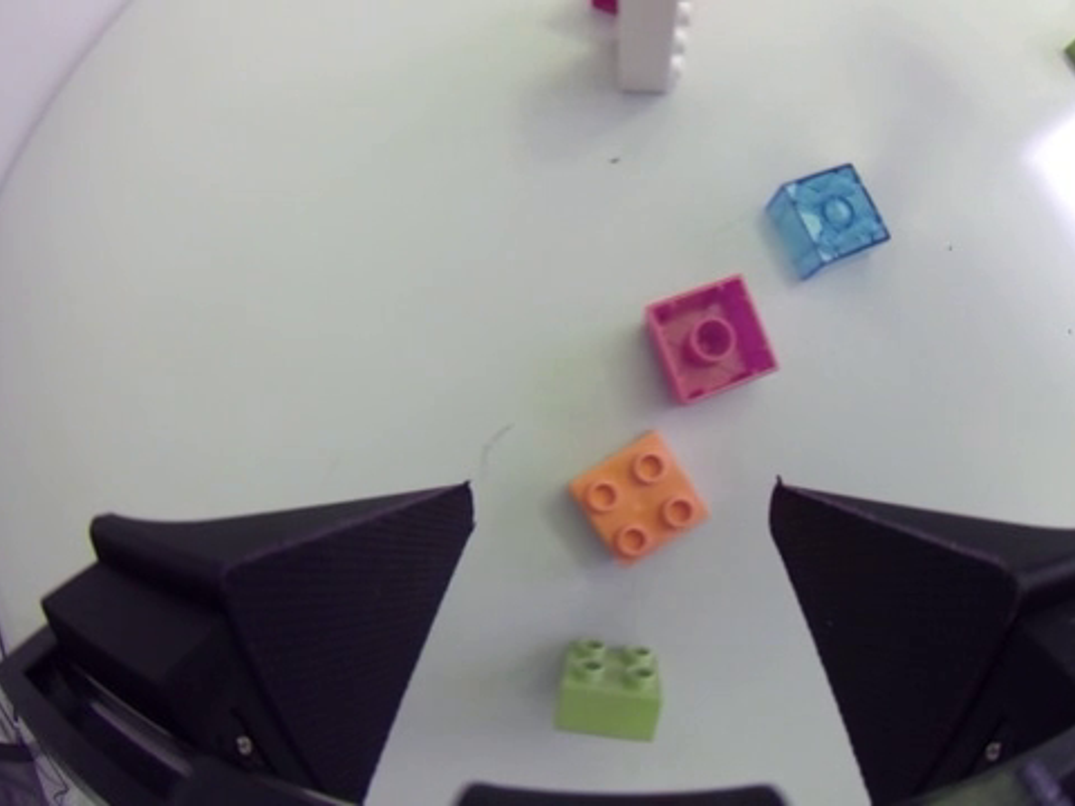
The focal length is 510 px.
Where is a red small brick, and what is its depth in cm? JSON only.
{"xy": [711, 339], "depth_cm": 15.3}
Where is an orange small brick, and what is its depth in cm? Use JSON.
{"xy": [639, 493], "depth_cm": 15.2}
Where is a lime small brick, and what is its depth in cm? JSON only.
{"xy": [612, 686], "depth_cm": 13.2}
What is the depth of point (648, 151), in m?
0.18
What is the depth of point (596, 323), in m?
0.17
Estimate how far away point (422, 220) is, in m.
0.18
